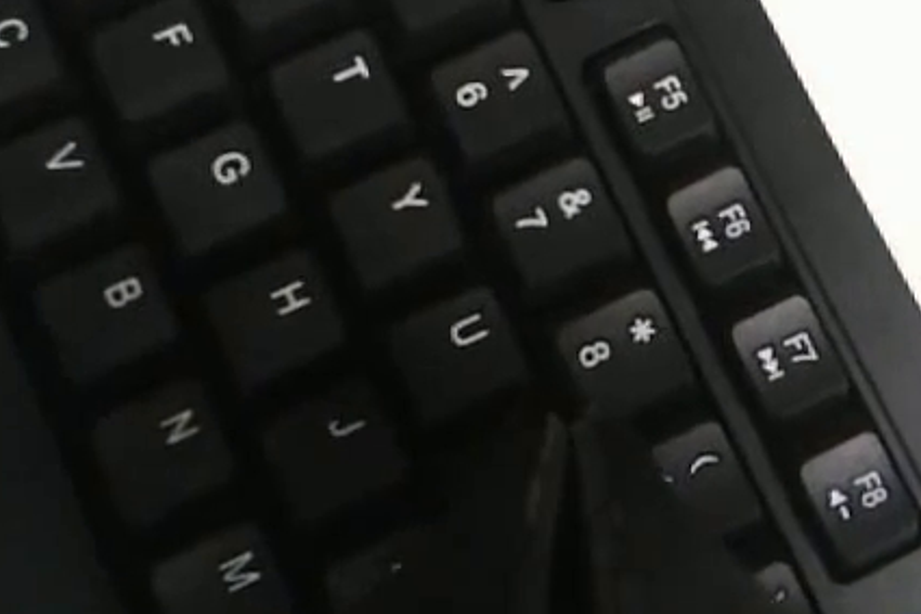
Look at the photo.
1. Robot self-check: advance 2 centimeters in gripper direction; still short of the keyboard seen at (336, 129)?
Yes.
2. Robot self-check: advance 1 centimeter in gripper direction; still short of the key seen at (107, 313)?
Yes.
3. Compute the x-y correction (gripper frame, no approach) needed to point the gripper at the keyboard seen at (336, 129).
Left by 1.2 inches, up by 1.5 inches.
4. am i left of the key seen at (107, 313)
No.
